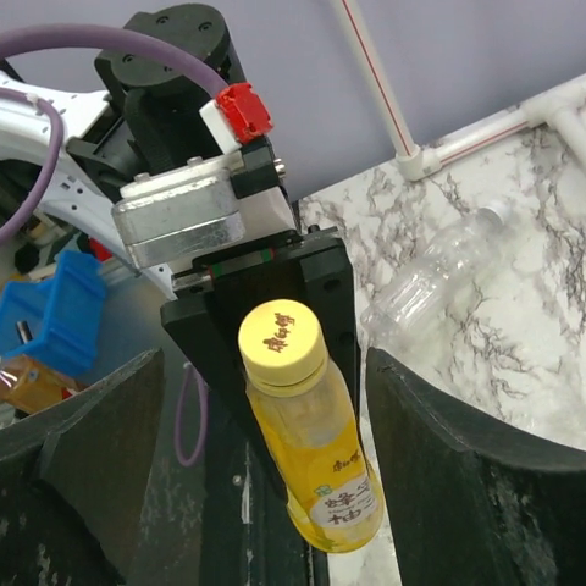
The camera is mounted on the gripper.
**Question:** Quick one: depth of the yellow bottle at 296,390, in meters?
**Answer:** 0.171 m

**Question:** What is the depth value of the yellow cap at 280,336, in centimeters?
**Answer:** 16.5 cm

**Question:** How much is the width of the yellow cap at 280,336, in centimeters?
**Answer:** 2.7 cm

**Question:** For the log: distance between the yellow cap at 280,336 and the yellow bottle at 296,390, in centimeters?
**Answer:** 2.1 cm

